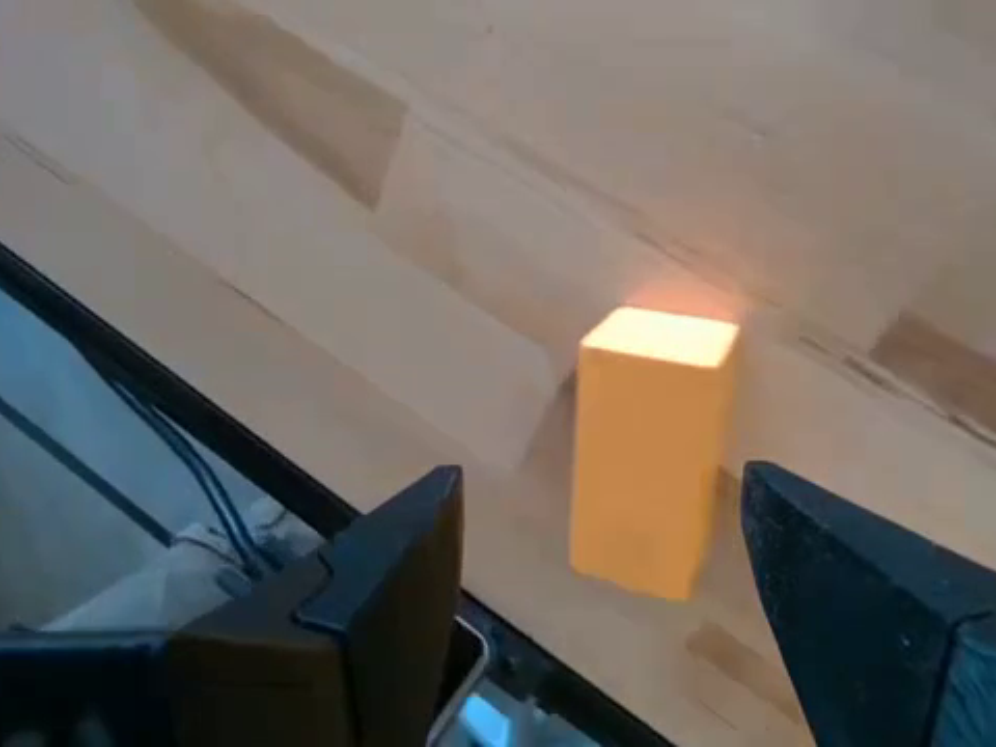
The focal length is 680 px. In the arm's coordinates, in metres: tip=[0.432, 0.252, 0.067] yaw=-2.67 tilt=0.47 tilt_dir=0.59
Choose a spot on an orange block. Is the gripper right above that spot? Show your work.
Orange block: pixel (660, 355)
Where the gripper would land: (676, 407)
Error right in the image ≈ -0.004 m
Error up in the image ≈ 0.010 m
Image right, in the arm's axes = (cos(yaw), sin(yaw)) = (cos(-2.67), sin(-2.67)) = (-0.891, -0.454)
Image up, in the arm's axes = (-sin(yaw), cos(yaw)) = (0.454, -0.891)
Move = error right · image right + error up · image up = -0.004 · (-0.891, -0.454) + 0.010 · (0.454, -0.891) = (0.008, -0.007) m
New position = tip + move = (0.432, 0.252) + (0.008, -0.007) = (0.440, 0.245) m
Distance to move = √(0.008² + (-0.007)²) = 0.011 m
Lined up (within 0.02 m)? 0.011 < 0.02, so yes
